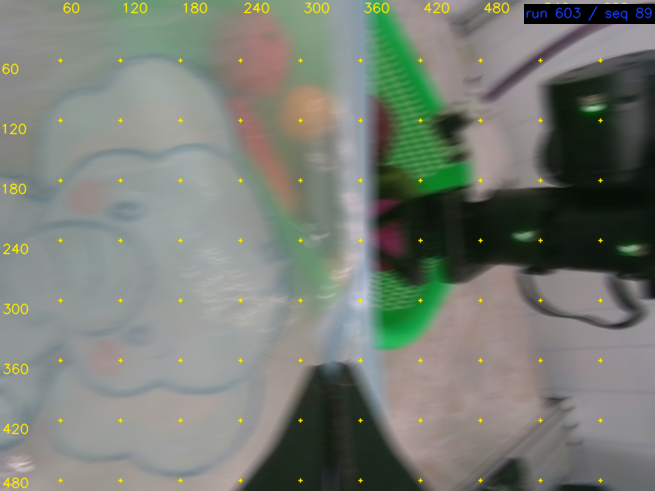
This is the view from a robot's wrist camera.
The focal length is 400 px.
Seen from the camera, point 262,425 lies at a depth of 32.7 centimetres.
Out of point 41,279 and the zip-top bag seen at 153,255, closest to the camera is point 41,279.
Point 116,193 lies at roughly 29.3 centimetres from the camera.
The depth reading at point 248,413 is 32.2 centimetres.
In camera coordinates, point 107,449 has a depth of 26.3 centimetres.
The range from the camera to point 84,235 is 27.6 centimetres.
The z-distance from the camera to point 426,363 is 47.6 centimetres.
